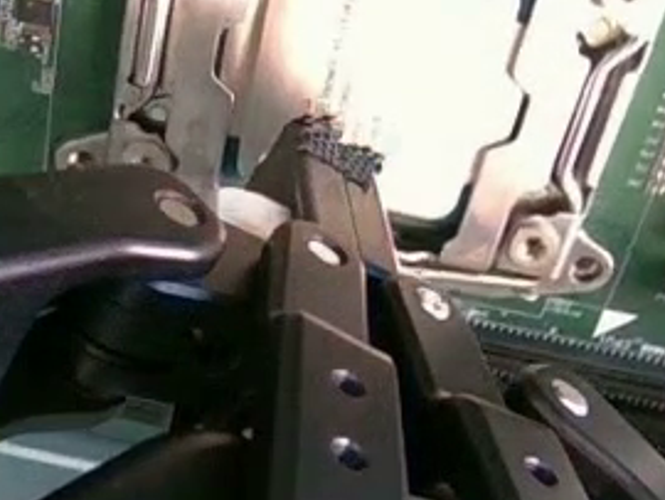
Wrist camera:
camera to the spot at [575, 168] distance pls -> 16.9 cm
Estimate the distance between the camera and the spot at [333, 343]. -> 9.8 cm
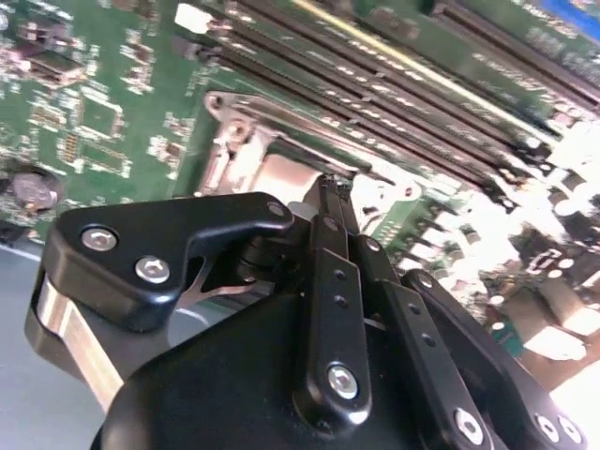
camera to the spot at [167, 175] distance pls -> 17.5 cm
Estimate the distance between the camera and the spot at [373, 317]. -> 9.7 cm
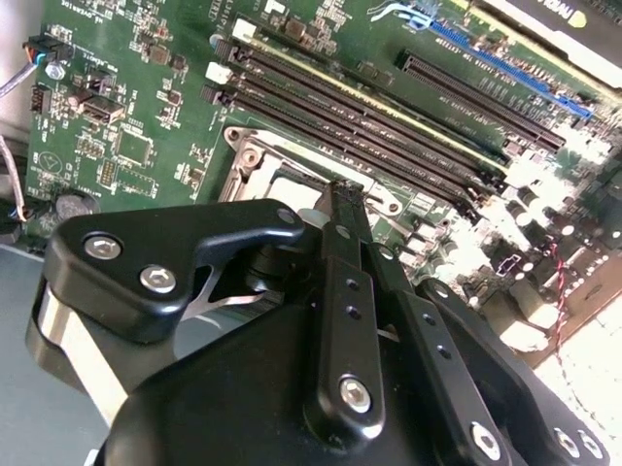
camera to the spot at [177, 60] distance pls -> 17.6 cm
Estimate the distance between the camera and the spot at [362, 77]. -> 17.8 cm
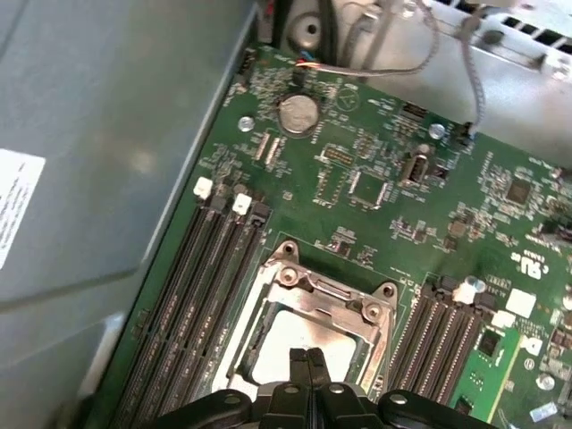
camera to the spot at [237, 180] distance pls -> 18.6 cm
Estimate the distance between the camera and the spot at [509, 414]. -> 18.0 cm
